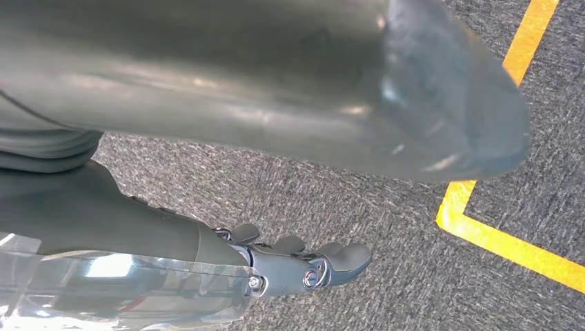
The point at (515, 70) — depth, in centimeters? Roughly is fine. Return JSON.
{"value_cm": 74}
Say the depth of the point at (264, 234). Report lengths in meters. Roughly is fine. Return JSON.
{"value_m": 0.88}
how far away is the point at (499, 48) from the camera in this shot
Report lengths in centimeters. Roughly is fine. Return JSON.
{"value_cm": 75}
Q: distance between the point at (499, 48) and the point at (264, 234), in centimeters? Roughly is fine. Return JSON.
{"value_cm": 80}
